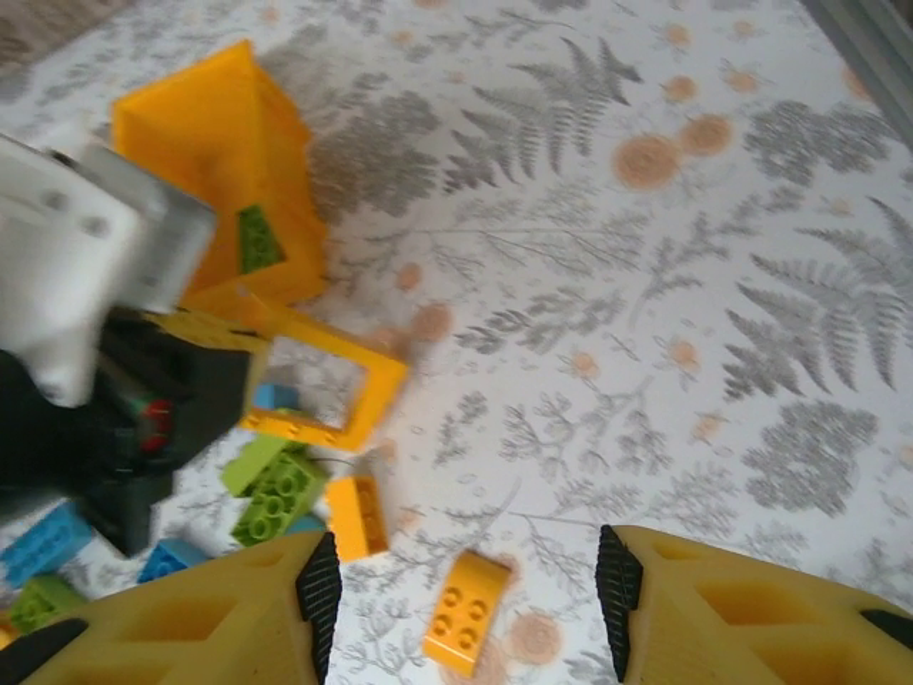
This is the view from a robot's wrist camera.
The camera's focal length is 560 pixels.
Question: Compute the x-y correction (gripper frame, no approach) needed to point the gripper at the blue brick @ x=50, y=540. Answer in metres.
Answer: 0.298 metres to the left and 0.229 metres down

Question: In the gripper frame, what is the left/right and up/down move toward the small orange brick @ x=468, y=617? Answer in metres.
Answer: 0.004 metres to the right and 0.199 metres down

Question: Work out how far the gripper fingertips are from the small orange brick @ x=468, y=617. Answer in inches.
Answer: approximately 9.7 inches

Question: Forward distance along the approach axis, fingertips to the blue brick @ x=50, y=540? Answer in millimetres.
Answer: approximately 235 millimetres

